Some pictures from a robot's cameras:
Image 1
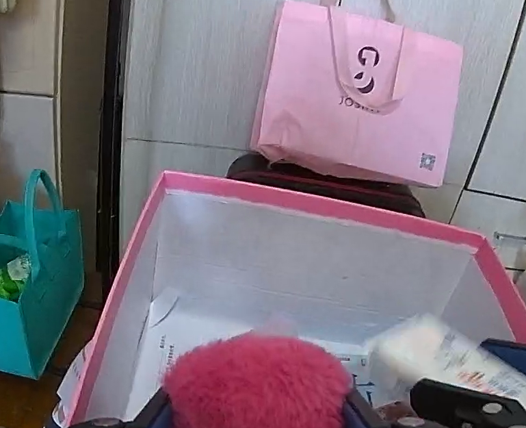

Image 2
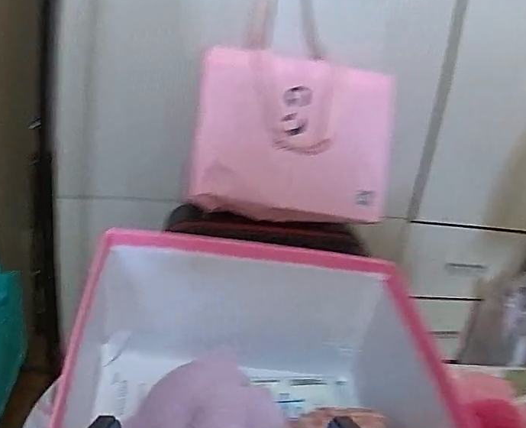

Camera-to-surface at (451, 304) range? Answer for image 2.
Roughly 51 in
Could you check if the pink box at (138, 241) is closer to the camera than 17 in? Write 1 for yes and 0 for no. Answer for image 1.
1
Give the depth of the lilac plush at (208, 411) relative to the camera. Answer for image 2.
Roughly 12 in
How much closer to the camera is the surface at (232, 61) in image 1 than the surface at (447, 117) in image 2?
8 in
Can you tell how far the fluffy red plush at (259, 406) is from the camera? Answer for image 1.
Roughly 5 in
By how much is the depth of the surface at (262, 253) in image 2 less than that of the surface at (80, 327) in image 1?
27 in
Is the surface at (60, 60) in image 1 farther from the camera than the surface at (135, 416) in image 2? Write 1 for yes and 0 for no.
1
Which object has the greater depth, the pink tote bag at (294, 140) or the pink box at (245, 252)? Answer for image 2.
The pink tote bag
